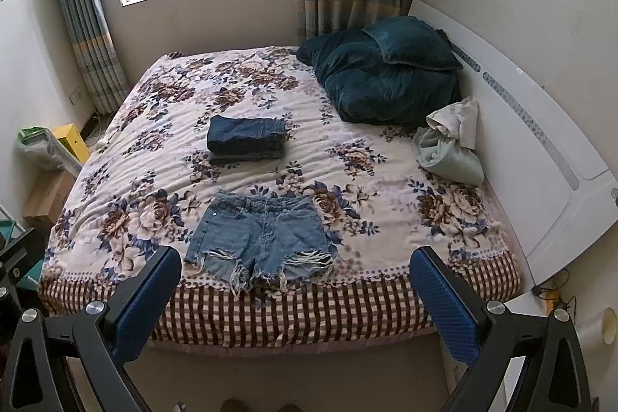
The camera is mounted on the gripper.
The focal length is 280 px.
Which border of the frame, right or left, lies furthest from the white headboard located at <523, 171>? left
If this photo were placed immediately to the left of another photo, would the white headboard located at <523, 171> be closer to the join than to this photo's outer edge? yes
